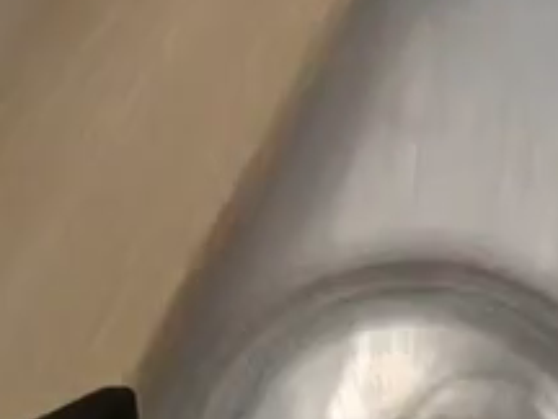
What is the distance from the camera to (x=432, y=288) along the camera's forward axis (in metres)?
0.216

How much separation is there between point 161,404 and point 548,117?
5.06 inches

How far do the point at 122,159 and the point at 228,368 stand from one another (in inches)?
2.52

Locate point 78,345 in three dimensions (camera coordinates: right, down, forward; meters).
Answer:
(-0.043, 0.029, 0.180)

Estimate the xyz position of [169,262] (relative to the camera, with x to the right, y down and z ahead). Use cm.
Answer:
(-2.3, 1.2, 18.2)

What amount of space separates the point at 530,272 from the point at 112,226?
0.347ft

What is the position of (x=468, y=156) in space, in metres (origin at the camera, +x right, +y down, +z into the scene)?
(0.051, -0.014, 0.224)

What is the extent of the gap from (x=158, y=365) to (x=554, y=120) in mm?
122

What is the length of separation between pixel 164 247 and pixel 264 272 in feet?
0.156

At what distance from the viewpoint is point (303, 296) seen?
221 millimetres

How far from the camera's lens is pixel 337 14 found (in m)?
0.192

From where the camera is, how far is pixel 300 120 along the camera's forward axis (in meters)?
0.235

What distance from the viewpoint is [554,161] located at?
22.0 centimetres

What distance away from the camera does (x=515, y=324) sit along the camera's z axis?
210 millimetres

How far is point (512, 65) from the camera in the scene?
0.750 ft

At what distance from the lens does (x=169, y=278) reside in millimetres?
181

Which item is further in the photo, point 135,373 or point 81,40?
point 81,40

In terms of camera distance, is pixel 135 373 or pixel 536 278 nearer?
pixel 135 373

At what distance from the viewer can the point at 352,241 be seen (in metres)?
0.223
